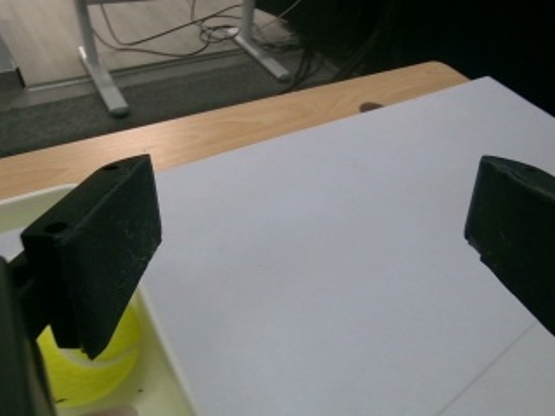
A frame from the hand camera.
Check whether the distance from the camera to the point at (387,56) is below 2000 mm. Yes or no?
yes
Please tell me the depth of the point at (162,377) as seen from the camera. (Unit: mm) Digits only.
245
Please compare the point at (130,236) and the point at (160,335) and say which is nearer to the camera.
point at (130,236)
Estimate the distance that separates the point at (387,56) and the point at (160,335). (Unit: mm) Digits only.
1604
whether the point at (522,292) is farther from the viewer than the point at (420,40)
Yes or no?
no
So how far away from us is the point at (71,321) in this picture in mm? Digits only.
71
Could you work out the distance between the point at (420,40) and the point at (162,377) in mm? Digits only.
1592
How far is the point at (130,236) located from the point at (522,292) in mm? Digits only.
89
